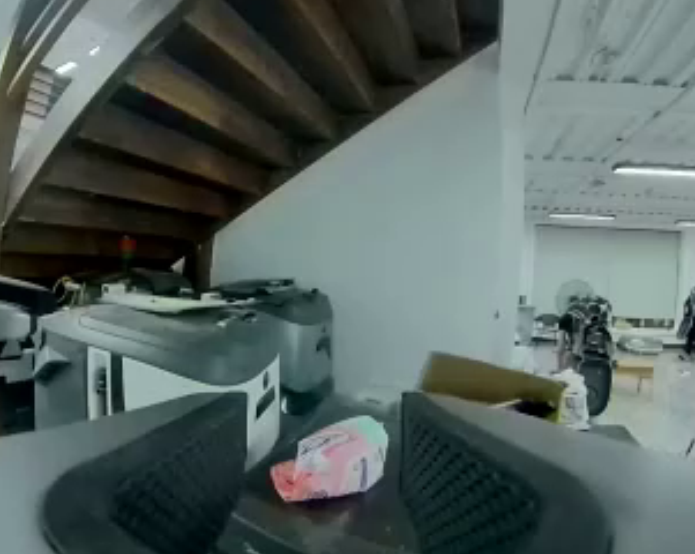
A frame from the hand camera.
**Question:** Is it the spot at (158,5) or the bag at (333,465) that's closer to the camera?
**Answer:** the bag at (333,465)

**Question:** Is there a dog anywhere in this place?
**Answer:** No, there's no dog in view.

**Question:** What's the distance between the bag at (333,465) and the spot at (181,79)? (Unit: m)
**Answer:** 1.246 m

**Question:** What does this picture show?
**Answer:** It shows a gripper's view of a colourful crumpled packet, with grey and white machines beneath a wooden staircase and a bright workshop-like room beyond.

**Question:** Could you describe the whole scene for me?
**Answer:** A crumpled pink, white and mint-green packet sits between two dark, textured gripper fingers in the foreground. Behind it are bulky grey and white machines under a dark wooden staircase, next to a plain pale wall and an open cardboard box. On the right, the space opens into a bright room with ceiling lights, a fan and what looks like a parked motorcycle.

